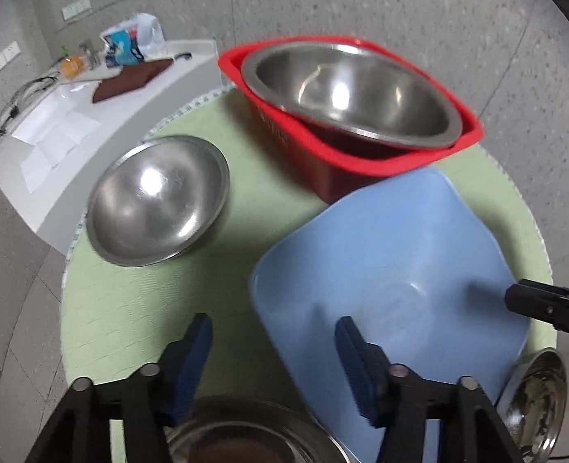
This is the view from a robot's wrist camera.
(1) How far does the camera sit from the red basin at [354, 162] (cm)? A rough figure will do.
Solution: The camera is 16 cm from the red basin at [354, 162].
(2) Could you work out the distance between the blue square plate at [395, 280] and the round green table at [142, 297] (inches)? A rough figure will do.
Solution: approx 9 in
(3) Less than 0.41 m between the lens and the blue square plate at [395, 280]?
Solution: yes
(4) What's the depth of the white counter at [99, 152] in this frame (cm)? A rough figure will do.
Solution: It's roughly 43 cm from the lens.
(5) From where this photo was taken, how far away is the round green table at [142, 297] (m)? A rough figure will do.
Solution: Around 0.19 m.
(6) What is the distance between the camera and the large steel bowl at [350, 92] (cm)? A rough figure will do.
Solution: The large steel bowl at [350, 92] sits about 29 cm away.
